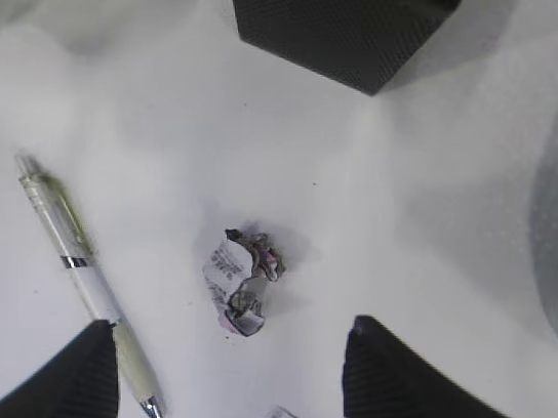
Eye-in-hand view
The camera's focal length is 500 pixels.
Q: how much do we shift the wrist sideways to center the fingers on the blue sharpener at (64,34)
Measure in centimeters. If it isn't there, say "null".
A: null
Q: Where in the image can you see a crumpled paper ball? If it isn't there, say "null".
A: (244,279)
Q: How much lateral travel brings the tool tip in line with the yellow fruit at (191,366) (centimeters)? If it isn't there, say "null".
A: null
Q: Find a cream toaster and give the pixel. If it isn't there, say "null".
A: null
